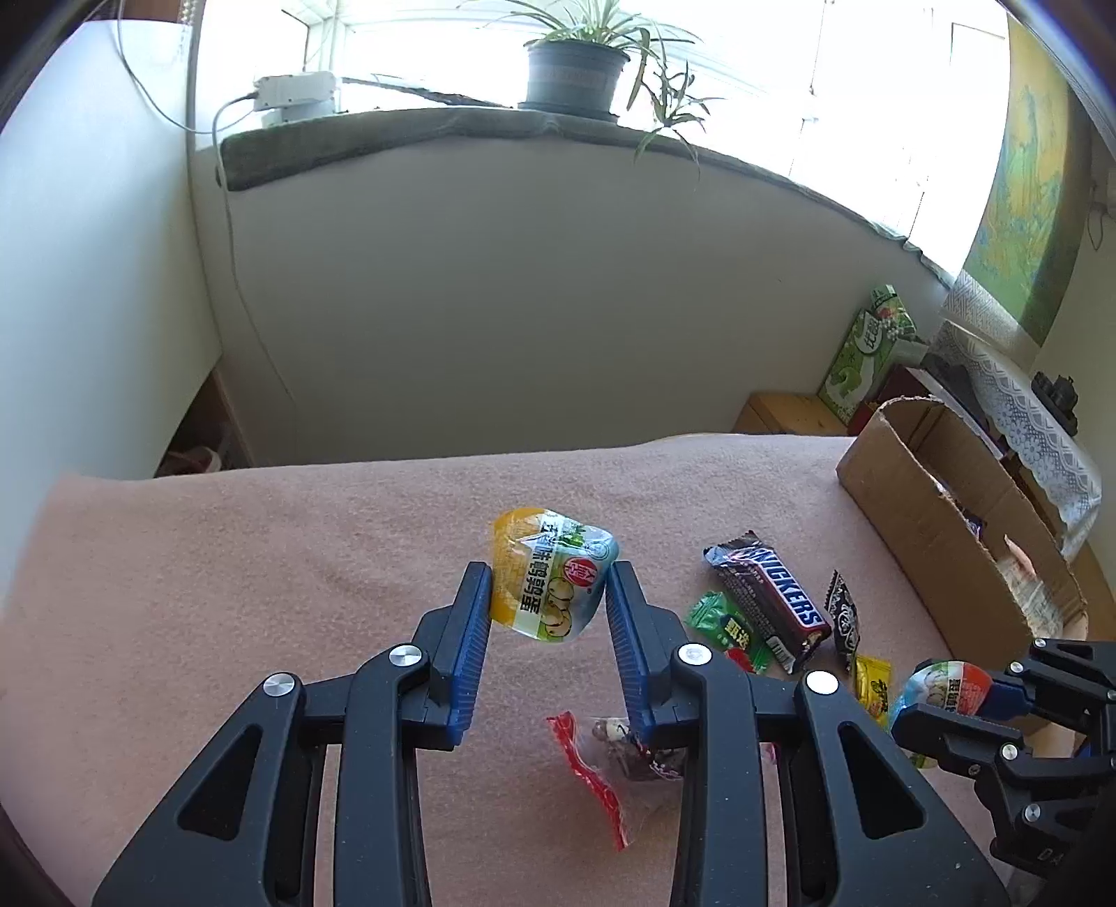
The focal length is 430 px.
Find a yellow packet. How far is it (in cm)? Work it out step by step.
Pixel: (552, 561)
Endpoints: (493, 556), (601, 595)
Span in pixels = sqrt((601 - 493)^2 + (595 - 556)^2) = 115 px
Actual span: about 3.2 cm
Depth = focal length * actual span / span in pixels = 430 * 3.2 / 115 = 12.0 cm
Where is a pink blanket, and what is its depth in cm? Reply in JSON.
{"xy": [292, 552], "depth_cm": 17.3}
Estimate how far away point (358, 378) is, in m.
0.591
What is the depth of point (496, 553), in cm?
12.0
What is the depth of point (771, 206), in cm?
52.6
